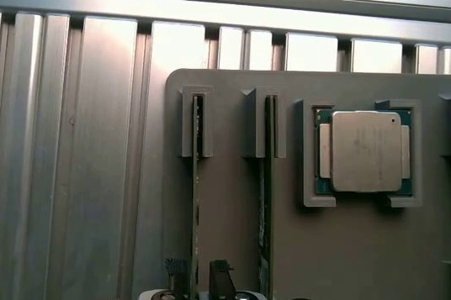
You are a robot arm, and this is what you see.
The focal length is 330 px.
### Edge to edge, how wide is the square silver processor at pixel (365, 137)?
~0.04 meters

